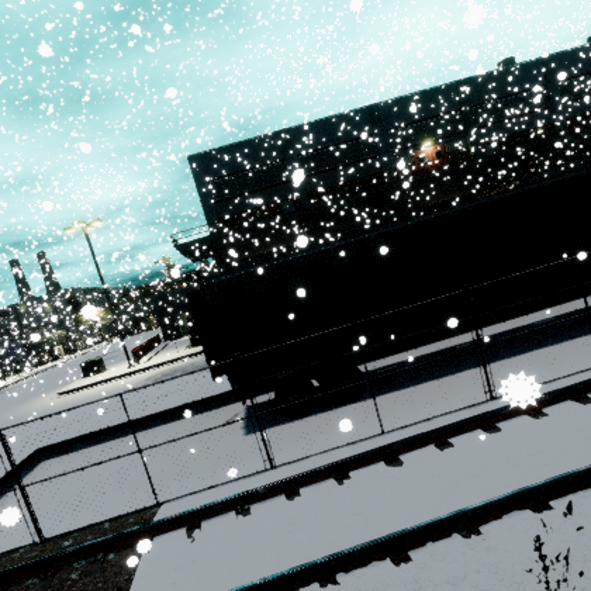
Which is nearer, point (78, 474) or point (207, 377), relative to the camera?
point (78, 474)

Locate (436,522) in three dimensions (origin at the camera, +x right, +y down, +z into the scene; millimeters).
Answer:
(1451, 2365, 4516)

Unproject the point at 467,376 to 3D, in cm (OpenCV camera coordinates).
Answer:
(413, 202, 1102)

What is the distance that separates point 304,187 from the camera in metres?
40.4

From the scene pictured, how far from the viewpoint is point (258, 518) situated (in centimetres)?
584

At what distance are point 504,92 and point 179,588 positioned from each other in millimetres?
47663

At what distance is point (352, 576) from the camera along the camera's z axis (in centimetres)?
422

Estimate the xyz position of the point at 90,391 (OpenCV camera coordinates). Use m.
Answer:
(-12.16, 5.77, 25.41)

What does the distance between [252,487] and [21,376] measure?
207ft

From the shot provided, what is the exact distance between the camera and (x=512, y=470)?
5.53 meters

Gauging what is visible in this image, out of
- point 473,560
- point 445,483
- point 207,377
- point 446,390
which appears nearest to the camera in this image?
point 473,560

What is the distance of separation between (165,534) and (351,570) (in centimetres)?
302

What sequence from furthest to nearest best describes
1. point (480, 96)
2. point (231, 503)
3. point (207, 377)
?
1. point (480, 96)
2. point (207, 377)
3. point (231, 503)

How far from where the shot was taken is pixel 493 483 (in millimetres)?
5343

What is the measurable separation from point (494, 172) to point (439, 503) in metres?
43.0

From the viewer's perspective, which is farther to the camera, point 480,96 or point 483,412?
point 480,96

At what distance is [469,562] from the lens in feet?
13.5

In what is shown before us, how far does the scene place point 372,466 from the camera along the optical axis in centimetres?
648

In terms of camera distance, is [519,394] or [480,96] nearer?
[519,394]

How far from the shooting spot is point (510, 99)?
142 feet

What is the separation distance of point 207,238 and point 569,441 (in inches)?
1290

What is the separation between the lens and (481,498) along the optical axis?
5044mm

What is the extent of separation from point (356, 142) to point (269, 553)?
40.1 metres
